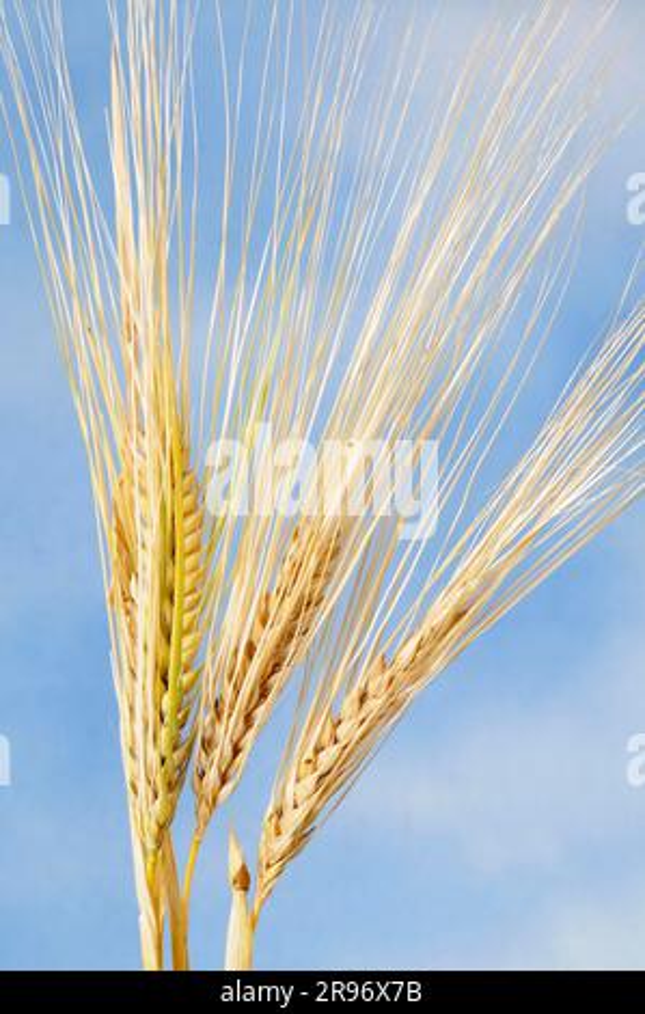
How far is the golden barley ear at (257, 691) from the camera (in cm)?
49.6
